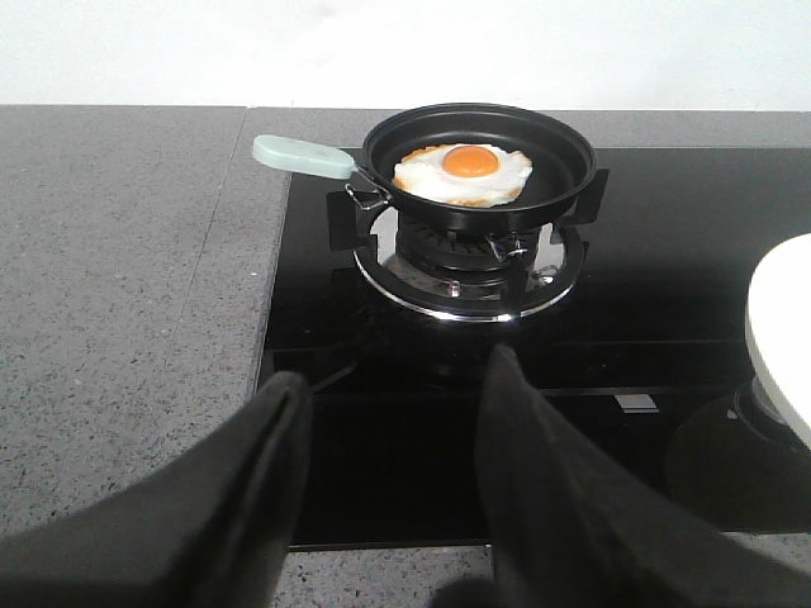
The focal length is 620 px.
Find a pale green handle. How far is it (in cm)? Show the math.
Location: (280, 152)
Endpoints: (254, 148), (353, 166)
Apparent span = √((353 − 254)² + (166 − 148)²) = 101 px
True span ≈ 6.2 cm
Depth = focal length × true span ÷ apparent span = 620 × 6.2 ÷ 101 = 38.1 cm
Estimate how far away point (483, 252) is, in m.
0.43
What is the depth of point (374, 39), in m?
0.66
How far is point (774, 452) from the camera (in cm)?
35.1
